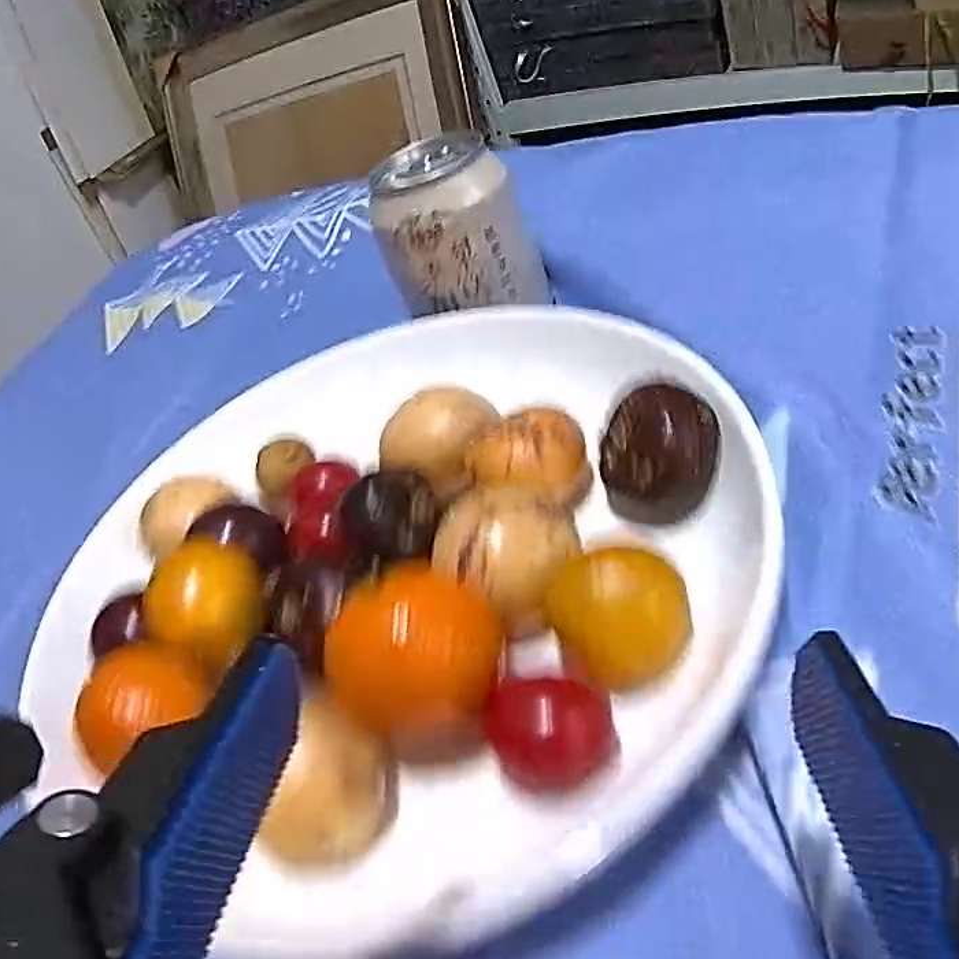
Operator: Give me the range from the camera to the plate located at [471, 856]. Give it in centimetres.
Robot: Around 18.9 cm.
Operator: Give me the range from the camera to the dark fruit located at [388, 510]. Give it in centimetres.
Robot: Around 25.2 cm.
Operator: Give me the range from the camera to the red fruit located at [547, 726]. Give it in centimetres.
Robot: Around 18.6 cm.
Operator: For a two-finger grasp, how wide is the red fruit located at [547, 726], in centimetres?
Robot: Around 3.0 cm.
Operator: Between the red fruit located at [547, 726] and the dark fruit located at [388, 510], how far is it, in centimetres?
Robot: Around 9.3 cm.
